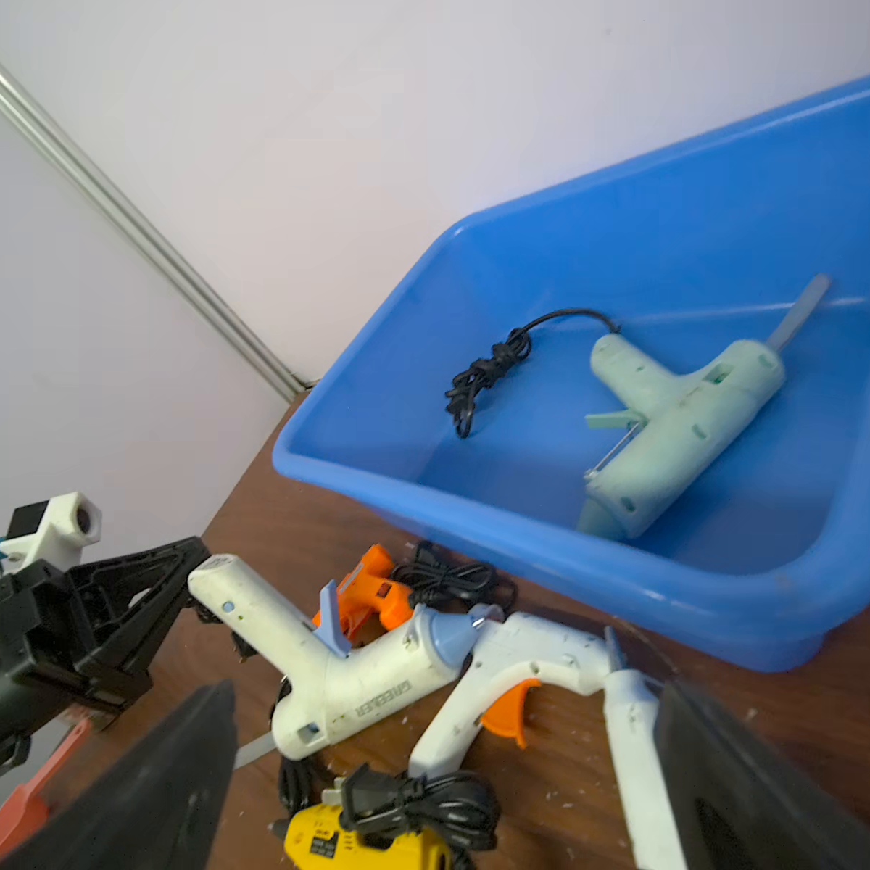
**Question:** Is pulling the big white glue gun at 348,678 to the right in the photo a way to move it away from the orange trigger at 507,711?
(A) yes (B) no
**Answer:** B

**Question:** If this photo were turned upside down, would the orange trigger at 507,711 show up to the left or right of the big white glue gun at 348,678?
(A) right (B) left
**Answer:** B

